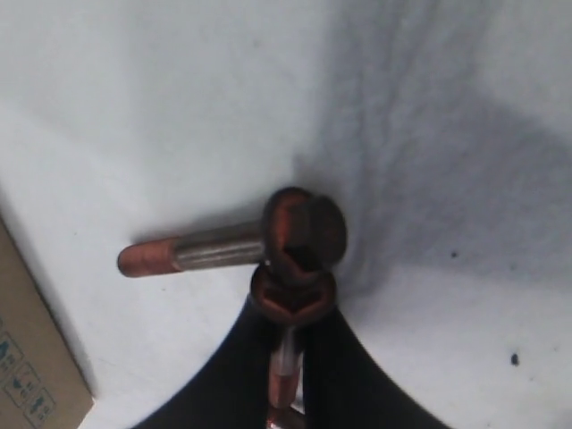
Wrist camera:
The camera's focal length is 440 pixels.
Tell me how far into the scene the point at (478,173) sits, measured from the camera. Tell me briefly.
About 84mm from the camera.
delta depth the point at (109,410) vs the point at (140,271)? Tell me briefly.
121mm, approximately.
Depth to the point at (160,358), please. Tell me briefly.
Around 190mm.
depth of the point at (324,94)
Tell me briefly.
Around 87mm.
